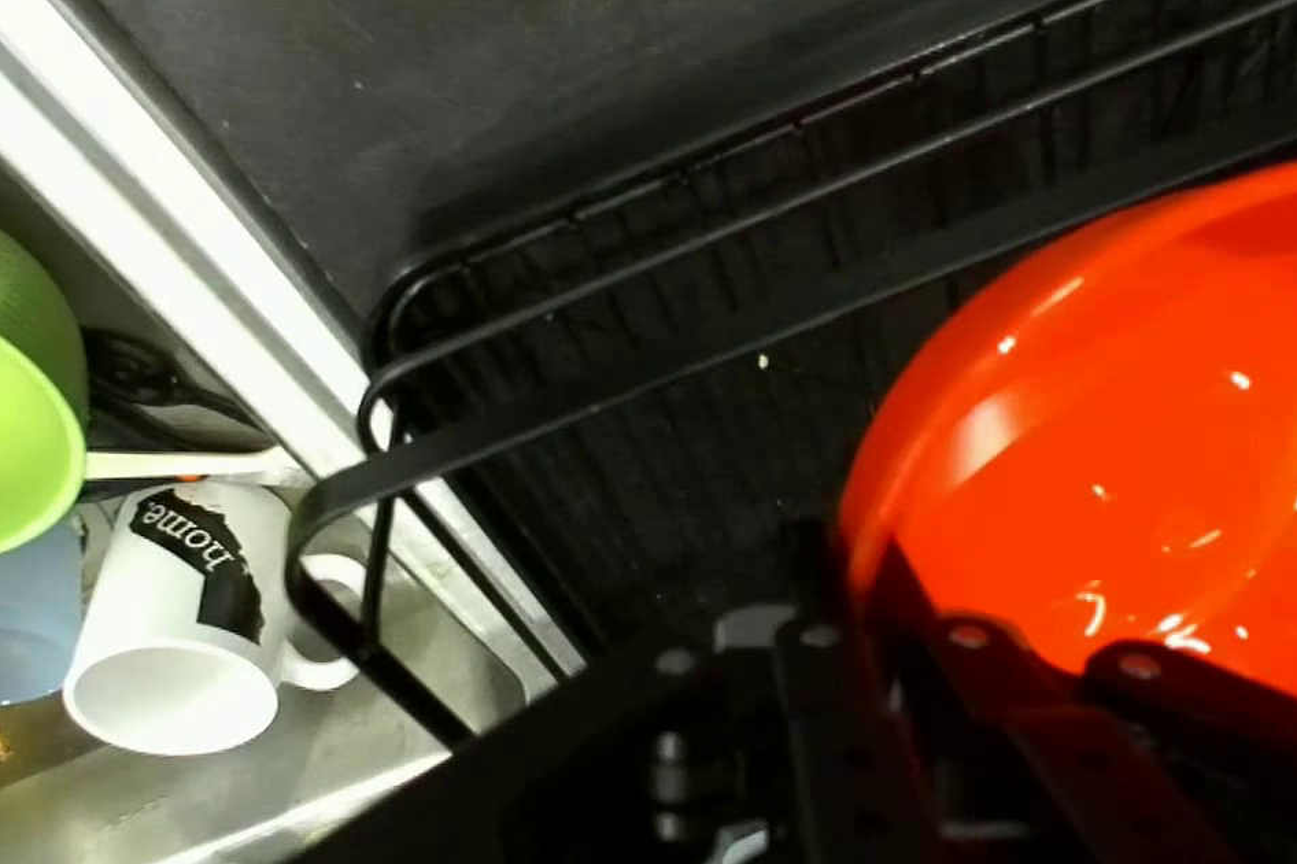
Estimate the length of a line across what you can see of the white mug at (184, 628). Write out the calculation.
Real span ≈ 12.6 cm
Edge pixels: (129, 497), (234, 744)
Span in pixels = √((234 - 129)² + (744 - 497)²) = 268 px
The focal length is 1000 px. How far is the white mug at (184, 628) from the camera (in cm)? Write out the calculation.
Depth = focal length · real span / span in pixels = 1000 · 12.6 / 268 = 47.0 cm
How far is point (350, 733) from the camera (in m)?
0.493
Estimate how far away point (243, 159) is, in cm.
25.4
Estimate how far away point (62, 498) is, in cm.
37.2
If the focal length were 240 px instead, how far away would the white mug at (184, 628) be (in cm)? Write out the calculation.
Depth = focal length · real span / span in pixels = 240 · 12.6 / 268 = 11.3 cm
